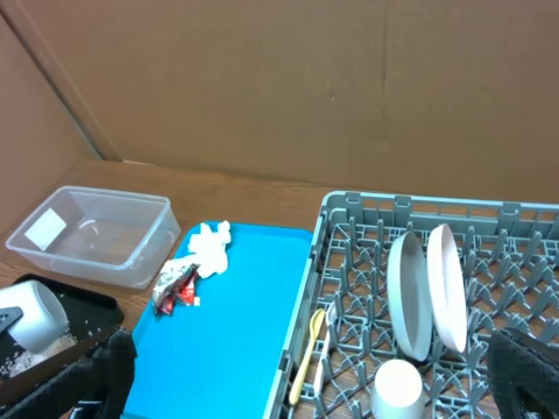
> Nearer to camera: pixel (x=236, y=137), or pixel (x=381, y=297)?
pixel (x=381, y=297)
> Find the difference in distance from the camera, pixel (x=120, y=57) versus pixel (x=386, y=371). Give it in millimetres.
398
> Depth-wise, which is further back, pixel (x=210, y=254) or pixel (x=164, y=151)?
pixel (x=164, y=151)
